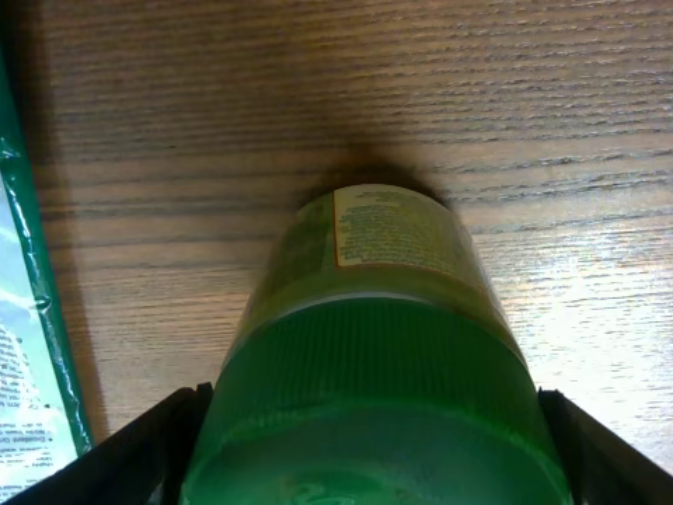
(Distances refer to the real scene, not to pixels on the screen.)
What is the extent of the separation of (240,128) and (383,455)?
9.7 centimetres

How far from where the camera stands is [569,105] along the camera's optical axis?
120 mm

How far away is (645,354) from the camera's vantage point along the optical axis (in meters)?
0.16

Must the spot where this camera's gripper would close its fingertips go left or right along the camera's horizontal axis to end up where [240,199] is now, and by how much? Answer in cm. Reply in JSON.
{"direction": "left", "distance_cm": 3.4}

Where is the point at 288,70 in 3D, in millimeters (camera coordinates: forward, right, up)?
(120, -13, 48)

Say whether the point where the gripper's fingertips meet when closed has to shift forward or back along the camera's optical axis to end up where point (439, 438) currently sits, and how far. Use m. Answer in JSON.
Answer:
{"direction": "back", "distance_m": 0.032}

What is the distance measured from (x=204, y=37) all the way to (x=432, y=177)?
7.2 cm

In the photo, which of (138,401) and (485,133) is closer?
(485,133)

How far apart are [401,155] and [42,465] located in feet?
0.61

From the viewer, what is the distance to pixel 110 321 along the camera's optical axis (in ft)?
0.54

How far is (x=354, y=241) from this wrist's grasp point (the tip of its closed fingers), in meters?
0.04

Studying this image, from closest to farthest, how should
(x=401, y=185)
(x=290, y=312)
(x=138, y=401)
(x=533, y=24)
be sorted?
(x=290, y=312), (x=533, y=24), (x=401, y=185), (x=138, y=401)

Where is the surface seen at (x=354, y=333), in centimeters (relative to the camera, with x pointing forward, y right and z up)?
(7.4, 0.3, -1.3)

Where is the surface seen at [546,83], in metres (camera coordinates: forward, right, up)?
(0.117, 0.056, 0.045)

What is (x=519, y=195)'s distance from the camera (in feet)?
0.43

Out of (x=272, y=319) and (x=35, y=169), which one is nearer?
(x=272, y=319)

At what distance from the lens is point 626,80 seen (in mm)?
115

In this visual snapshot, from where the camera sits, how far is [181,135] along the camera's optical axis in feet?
0.43

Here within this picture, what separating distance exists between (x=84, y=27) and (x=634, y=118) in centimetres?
14.8

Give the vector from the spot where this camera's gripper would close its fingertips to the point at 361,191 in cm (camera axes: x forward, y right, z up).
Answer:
(3.1, 0.2, 5.1)

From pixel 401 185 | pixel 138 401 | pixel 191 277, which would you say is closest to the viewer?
pixel 401 185

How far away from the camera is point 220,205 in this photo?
0.460ft

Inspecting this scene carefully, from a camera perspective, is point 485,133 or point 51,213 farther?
point 51,213

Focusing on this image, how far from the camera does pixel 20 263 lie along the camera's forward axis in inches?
5.53

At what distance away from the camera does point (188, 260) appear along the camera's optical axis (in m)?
0.15
